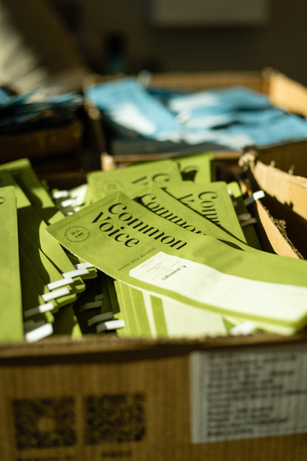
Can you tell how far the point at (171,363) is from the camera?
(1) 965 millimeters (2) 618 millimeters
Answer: (2) 618 millimeters
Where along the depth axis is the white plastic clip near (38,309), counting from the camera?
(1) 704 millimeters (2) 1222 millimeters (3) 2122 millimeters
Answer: (1) 704 millimeters
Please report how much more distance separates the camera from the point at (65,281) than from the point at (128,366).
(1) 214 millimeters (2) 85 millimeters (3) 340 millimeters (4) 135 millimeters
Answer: (4) 135 millimeters
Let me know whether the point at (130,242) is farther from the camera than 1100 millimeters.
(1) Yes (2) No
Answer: (2) No
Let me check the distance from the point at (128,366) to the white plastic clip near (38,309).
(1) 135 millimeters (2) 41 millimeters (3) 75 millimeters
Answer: (1) 135 millimeters
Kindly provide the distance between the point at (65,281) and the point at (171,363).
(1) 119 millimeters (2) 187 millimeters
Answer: (2) 187 millimeters
